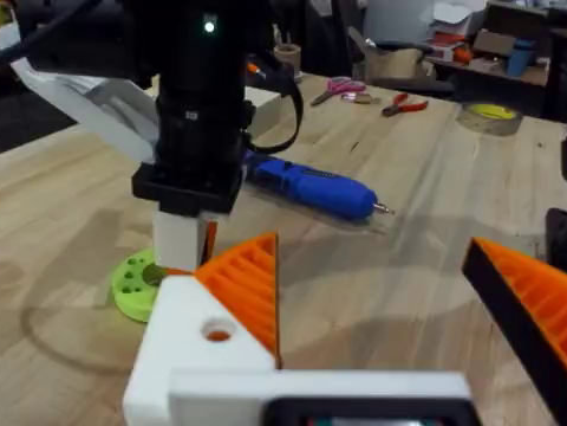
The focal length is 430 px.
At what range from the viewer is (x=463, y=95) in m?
2.11

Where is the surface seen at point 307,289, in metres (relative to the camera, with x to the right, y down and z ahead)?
(0.023, 0.073, 0.412)

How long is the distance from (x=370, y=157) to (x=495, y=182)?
0.18 meters

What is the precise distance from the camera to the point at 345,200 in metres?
0.49

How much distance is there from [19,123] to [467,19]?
2806 millimetres

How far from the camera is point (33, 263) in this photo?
1.363ft

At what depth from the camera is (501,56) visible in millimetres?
2134

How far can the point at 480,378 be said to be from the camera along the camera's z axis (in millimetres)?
342

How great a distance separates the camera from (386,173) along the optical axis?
626mm

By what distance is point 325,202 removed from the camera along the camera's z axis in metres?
0.51

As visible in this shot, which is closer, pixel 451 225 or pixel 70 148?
pixel 451 225

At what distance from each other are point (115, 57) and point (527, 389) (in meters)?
0.37

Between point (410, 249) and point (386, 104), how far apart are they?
0.48 m

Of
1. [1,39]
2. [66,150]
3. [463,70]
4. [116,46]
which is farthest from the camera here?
[463,70]

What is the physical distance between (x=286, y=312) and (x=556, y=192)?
453 mm

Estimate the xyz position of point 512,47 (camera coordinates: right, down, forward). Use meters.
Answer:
(1.086, -0.783, 2.084)

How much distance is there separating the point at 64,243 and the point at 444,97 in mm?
1122

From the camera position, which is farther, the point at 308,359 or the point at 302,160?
the point at 302,160

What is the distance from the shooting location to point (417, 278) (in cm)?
43.7

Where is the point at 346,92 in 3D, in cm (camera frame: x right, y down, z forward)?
(13.4, -25.4, 91.9)

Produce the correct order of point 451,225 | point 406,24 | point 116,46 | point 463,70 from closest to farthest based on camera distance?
point 116,46
point 451,225
point 463,70
point 406,24

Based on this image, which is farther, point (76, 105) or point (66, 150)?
point (66, 150)

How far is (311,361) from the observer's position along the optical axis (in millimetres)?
343
